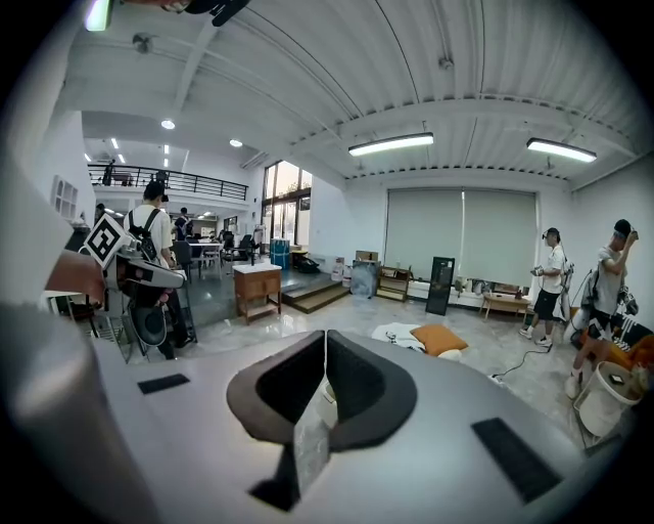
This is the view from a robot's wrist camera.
1. The surface at (400, 139) is how far from the camera?
Approx. 1.58 m
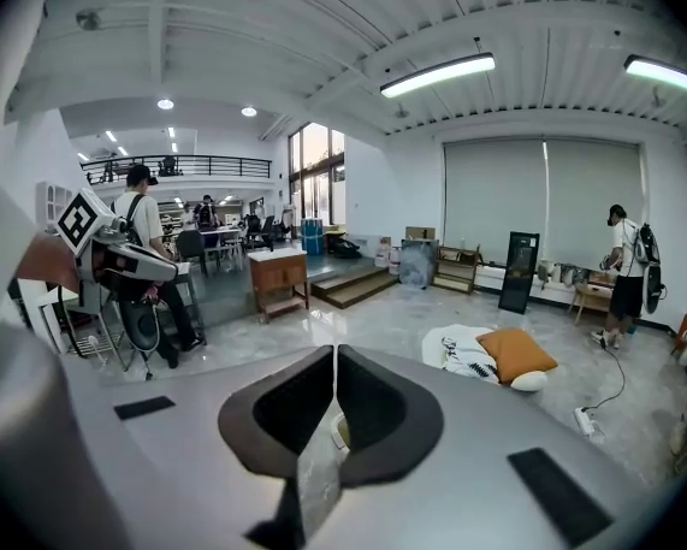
2. The surface at (377, 143) is how far from the camera?
Approx. 3.13 m
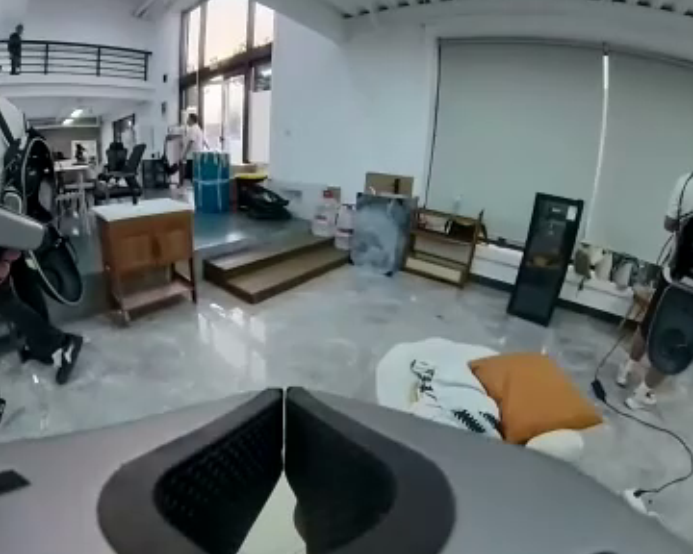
3. The surface at (154, 360) is how far from the camera?
Approx. 1.42 m
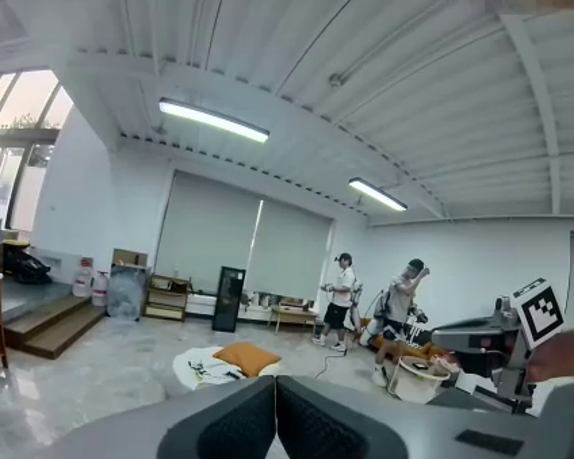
4. The surface at (102, 220) is how far from the camera?
Approx. 2.78 m
